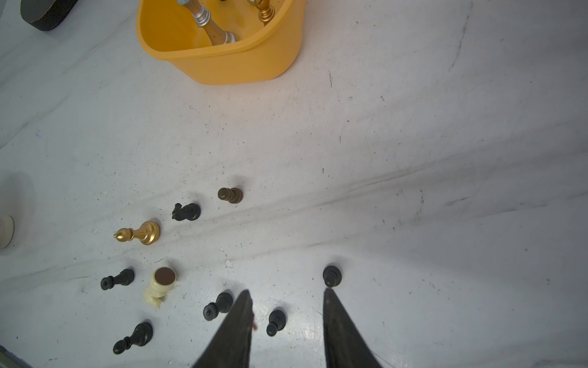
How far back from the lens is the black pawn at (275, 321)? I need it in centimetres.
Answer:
17.7
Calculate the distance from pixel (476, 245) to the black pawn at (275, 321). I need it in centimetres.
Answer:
16.8
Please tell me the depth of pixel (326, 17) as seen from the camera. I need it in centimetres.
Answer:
21.7
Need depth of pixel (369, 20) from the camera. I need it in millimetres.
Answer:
203
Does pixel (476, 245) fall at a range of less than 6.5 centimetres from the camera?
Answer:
No
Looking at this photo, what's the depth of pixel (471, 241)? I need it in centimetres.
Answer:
15.5
